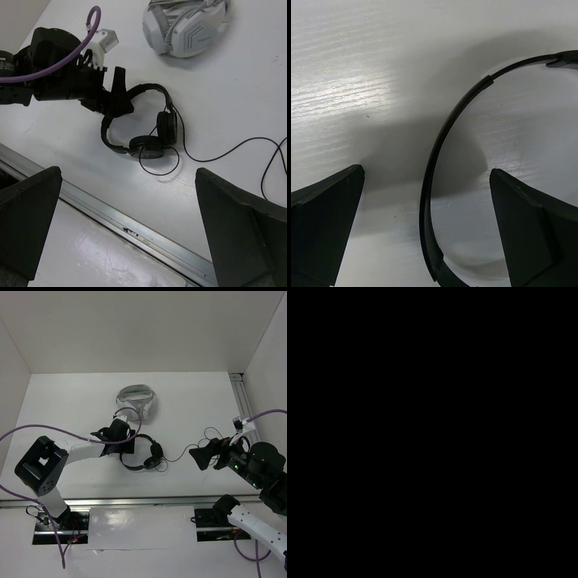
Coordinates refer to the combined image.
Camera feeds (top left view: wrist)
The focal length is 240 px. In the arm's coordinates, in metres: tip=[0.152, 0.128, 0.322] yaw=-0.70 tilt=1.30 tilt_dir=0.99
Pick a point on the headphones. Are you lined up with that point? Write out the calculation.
Headphones: pixel (140, 128)
Going straight down, the gripper lands at: (202, 216)
Error right in the image ≈ -0.115 m
Error up in the image ≈ 0.192 m
Image right, in the arm's axes = (cos(yaw), sin(yaw)) = (cos(-0.70), sin(-0.70)) = (0.765, -0.644)
Image up, in the arm's axes = (-sin(yaw), cos(yaw)) = (0.644, 0.765)
Move = error right * image right + error up * image up = -0.115 * (0.765, -0.644) + 0.192 * (0.644, 0.765) = (0.036, 0.221) m
Goal = tip + move = (0.152, 0.128) + (0.036, 0.221) = (0.188, 0.349) m
Length of the move = sqrt(0.036^2 + 0.221^2) = 0.224 m
Lined up (within 0.02 m)? 0.224 >= 0.02, so no
